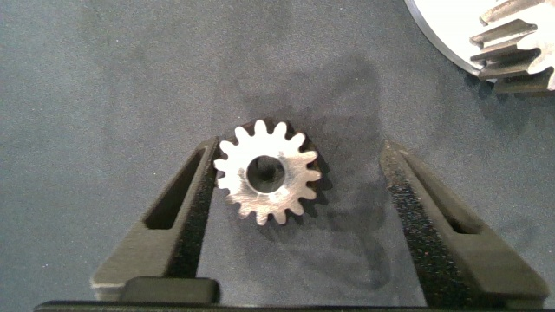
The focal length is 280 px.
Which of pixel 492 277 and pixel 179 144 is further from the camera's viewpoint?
pixel 179 144

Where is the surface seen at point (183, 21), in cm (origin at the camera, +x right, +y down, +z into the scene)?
(-4.2, -6.0, 12.6)

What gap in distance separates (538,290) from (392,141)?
75mm

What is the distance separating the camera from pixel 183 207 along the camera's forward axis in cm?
8.3

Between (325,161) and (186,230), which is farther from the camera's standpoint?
(325,161)

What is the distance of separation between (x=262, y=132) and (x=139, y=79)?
0.234 feet

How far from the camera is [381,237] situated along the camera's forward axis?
137 millimetres

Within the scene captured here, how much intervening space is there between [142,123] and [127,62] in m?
0.029

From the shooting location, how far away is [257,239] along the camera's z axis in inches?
5.58

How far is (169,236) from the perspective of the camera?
0.241 ft

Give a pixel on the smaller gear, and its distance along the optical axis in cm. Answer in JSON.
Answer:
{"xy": [267, 172], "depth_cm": 12.9}

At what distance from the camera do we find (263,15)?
0.404 ft

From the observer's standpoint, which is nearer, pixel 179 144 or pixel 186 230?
pixel 186 230

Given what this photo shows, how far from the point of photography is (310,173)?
0.107m

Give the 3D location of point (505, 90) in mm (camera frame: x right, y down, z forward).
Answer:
(87, -25, 106)

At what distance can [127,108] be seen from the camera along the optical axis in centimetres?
13.4

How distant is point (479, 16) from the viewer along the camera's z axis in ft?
0.357

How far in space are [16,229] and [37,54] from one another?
0.093m
